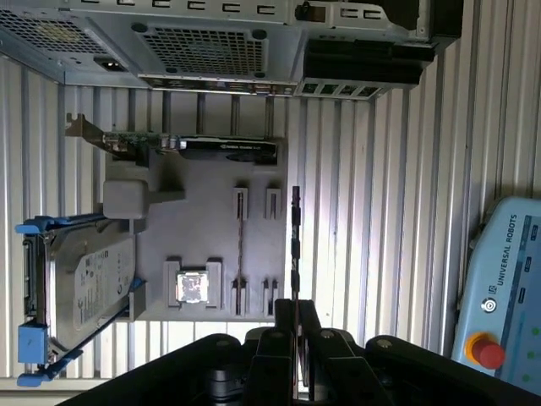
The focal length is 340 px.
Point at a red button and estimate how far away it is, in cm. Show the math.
Position in the image: (487, 353)
Edge pixels: (479, 363), (498, 344)
Apparent size = √((498 − 479)² + (363 − 344)²) = 27 px
True size ≈ 2.8 cm
Distance = focal length × true size ÷ apparent size = 340 × 2.8 ÷ 27 = 35.3 cm
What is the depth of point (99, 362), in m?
0.396
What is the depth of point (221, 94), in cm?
37.9
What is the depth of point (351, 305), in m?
0.401
